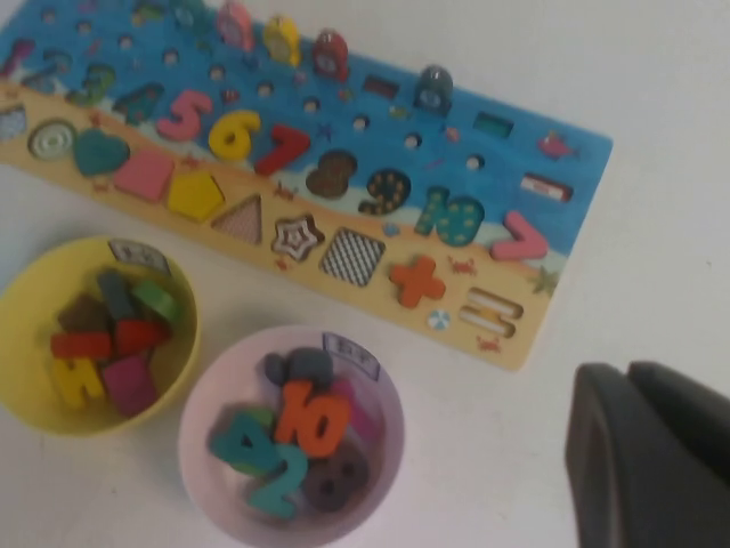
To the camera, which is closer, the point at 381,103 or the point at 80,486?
the point at 80,486

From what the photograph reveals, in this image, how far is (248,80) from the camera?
1.637 ft

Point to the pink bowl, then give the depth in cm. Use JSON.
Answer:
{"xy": [218, 389], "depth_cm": 38.8}

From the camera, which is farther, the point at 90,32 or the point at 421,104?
the point at 90,32

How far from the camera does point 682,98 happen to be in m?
0.479

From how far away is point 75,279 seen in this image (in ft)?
1.386

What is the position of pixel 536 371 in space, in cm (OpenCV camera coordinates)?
(10.7, 5.3, 41.1)

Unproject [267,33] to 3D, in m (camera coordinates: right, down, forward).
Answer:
(-0.062, -0.174, 0.484)

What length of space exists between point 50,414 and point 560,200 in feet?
1.100

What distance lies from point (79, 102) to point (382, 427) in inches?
12.70

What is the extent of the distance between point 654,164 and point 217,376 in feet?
1.026

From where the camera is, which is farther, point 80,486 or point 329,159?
point 329,159

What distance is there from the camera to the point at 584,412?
110mm

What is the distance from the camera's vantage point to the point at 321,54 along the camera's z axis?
0.479 meters

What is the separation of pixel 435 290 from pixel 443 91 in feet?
0.444

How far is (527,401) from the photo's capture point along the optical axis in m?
0.404

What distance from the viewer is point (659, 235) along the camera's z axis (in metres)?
0.439

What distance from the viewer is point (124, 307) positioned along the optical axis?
0.404 meters
